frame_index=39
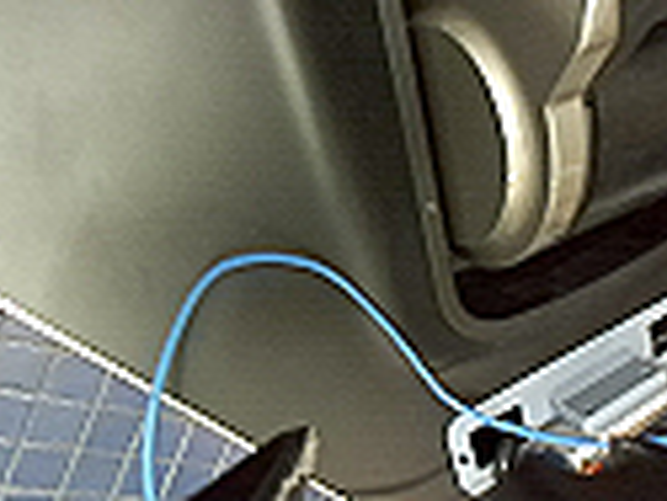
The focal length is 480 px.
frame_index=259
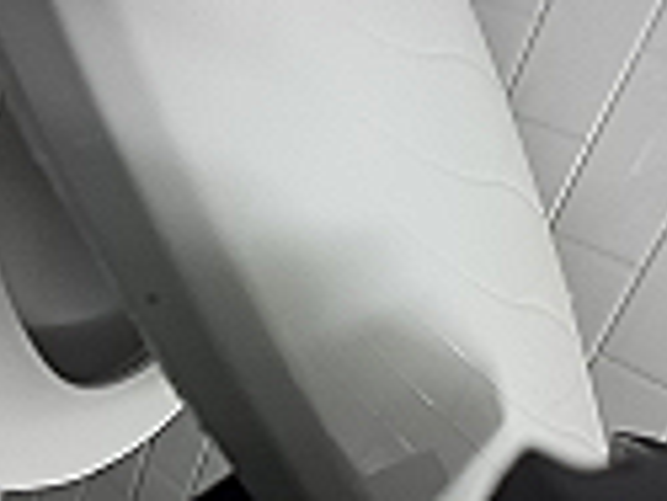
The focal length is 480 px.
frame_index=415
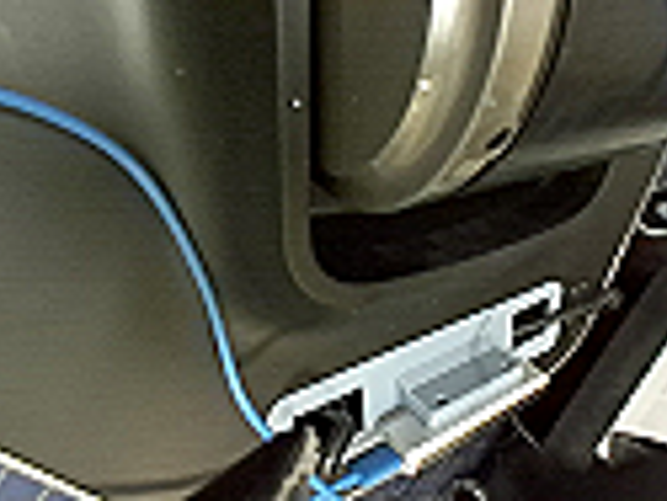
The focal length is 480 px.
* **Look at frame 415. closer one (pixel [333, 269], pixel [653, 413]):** pixel [333, 269]
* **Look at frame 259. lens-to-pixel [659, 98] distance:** 35.2 cm
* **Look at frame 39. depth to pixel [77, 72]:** 19.5 cm
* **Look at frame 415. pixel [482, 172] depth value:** 13.5 cm
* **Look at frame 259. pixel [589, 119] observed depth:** 37.6 cm
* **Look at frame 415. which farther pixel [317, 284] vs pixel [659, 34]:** pixel [317, 284]
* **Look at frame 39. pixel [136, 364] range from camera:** 20.9 cm
